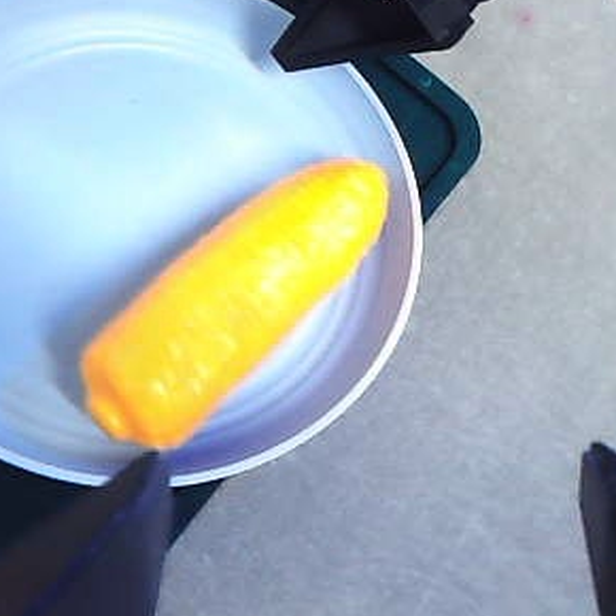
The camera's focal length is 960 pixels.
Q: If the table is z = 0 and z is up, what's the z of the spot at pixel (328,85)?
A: About 23 millimetres.
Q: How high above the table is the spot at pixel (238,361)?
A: About 40 millimetres.
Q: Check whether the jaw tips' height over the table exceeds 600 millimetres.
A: No.
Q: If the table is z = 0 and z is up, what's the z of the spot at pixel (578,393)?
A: About 0 millimetres.
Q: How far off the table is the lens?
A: About 352 millimetres.
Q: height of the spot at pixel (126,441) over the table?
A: About 19 millimetres.
